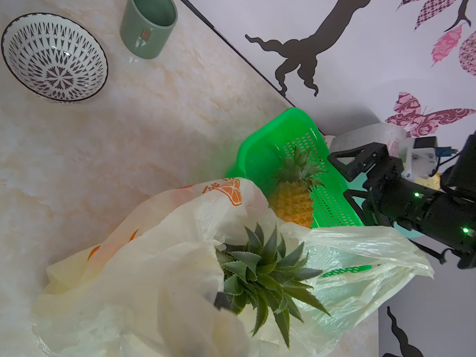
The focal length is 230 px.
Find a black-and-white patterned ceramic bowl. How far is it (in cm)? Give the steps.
Pixel: (55, 57)
Edge pixels: (30, 90), (78, 23)
Apparent span = sqrt((78 - 30)**2 + (90 - 23)**2) = 82 px
Physical span ~ 10.7 cm
Distance = focal length * physical span / apparent span = 230 * 10.7 / 82 = 30.0 cm
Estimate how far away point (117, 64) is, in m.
0.398
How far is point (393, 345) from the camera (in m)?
0.682
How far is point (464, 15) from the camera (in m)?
0.429
